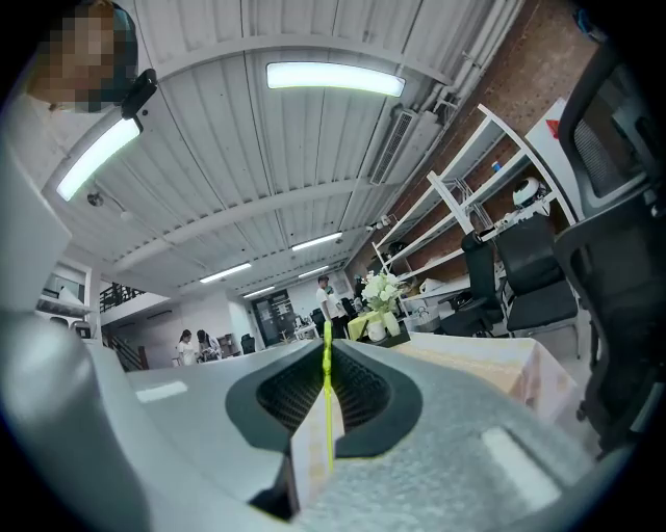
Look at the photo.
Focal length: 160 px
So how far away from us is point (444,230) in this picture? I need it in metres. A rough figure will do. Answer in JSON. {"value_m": 2.2}
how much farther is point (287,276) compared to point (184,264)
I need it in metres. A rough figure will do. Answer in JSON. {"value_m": 2.4}
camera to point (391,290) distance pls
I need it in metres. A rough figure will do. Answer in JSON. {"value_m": 0.6}
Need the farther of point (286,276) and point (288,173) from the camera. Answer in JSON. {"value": "point (286,276)"}
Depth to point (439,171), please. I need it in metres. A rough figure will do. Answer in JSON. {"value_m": 2.0}
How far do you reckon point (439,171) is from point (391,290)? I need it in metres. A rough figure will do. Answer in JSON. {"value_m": 2.5}
